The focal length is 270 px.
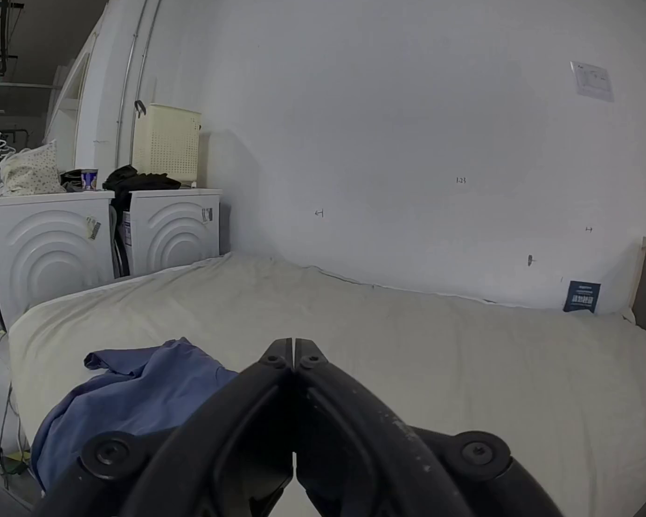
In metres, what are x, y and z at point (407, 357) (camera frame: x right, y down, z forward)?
(0.203, 0.236, 0.590)

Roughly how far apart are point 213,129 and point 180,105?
52.9 cm

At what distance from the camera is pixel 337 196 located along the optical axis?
1.232 m

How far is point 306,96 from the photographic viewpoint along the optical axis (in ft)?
3.916

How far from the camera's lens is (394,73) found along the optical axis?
97.2 centimetres

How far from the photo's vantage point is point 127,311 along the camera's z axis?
0.618 meters

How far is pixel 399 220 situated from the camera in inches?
44.03

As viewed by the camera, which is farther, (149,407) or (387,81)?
(387,81)

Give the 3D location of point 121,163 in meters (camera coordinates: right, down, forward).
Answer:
(-1.491, -0.667, 1.484)

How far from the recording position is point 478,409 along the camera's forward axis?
15.84 inches

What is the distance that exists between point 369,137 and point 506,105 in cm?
63.9

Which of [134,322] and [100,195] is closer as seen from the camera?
[134,322]

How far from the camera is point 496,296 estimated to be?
97.6 centimetres

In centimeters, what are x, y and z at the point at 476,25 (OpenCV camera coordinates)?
(72.5, -98.9, 73.1)

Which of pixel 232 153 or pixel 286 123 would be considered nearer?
pixel 286 123

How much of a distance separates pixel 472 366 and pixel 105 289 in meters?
1.118

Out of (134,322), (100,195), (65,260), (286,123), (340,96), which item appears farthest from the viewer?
(286,123)

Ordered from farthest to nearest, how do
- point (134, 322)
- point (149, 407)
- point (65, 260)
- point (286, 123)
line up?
point (286, 123), point (65, 260), point (134, 322), point (149, 407)

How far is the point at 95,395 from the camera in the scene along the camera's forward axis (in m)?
0.298

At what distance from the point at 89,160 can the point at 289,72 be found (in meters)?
1.585

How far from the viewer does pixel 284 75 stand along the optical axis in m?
1.219

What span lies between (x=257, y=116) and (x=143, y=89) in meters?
1.126

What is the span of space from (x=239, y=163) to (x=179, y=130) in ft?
1.396
